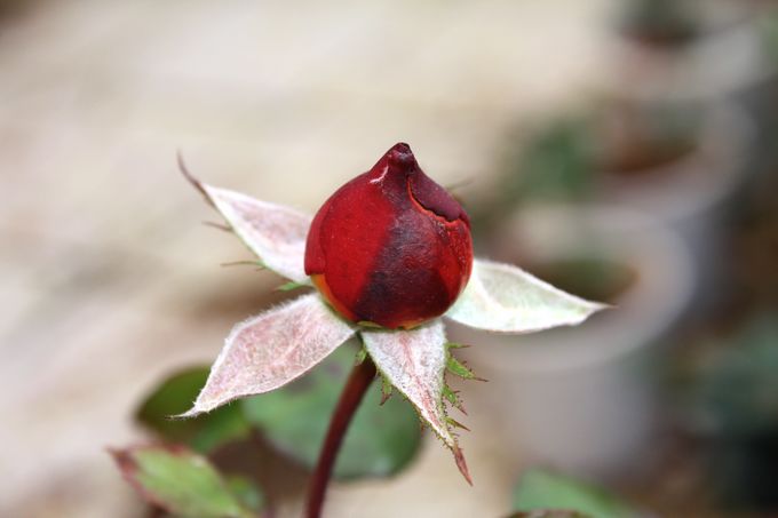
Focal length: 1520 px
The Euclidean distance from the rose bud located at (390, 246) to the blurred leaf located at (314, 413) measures 7.5cm.
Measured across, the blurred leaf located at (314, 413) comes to 2.2cm.
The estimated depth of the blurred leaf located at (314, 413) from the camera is 26.4cm.
